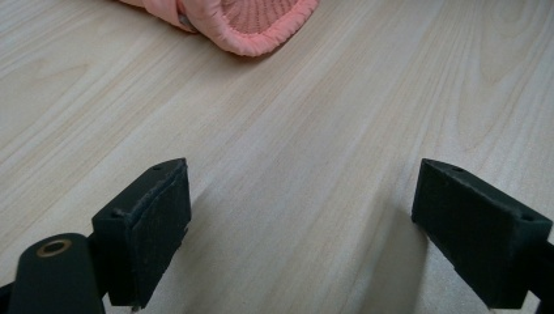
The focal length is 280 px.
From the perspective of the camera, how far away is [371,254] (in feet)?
0.33

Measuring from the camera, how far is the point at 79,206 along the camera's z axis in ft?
0.35

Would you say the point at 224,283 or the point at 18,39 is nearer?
the point at 224,283

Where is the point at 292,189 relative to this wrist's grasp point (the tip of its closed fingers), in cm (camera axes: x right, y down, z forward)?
(-0.4, 0.5, -0.3)

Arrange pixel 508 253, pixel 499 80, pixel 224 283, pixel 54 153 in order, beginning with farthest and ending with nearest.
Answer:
1. pixel 499 80
2. pixel 54 153
3. pixel 224 283
4. pixel 508 253

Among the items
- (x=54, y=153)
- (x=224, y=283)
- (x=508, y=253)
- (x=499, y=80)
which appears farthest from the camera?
(x=499, y=80)

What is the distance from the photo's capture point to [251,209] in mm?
106

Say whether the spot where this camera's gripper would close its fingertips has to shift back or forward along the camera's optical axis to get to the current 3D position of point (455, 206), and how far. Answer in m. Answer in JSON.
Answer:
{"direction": "back", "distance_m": 0.039}

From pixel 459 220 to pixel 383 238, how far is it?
32 millimetres

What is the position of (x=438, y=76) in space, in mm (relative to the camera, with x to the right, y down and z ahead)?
(78, -39, 137)

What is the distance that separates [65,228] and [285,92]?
102mm

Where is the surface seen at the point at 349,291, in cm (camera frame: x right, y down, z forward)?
(2.4, 4.4, 9.4)

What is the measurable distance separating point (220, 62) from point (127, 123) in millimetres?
52

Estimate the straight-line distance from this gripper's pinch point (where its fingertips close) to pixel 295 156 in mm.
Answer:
9

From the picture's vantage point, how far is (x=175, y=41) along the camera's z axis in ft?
0.48

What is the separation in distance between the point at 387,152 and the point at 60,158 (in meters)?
0.13

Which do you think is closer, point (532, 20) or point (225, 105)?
point (225, 105)

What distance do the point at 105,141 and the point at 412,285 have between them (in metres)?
0.13

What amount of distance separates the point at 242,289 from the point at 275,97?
8.1 cm

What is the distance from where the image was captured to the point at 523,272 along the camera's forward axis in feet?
0.20

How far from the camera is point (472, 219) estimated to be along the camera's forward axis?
0.229ft

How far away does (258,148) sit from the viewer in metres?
0.12

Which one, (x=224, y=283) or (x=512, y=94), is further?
(x=512, y=94)

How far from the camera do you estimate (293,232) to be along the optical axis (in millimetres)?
103

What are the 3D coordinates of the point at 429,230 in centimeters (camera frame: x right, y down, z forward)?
(4.7, 2.3, 8.8)

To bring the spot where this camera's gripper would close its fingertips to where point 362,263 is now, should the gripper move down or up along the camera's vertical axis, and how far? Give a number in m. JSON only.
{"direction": "down", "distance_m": 0.029}

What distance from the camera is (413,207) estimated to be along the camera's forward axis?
0.10 m
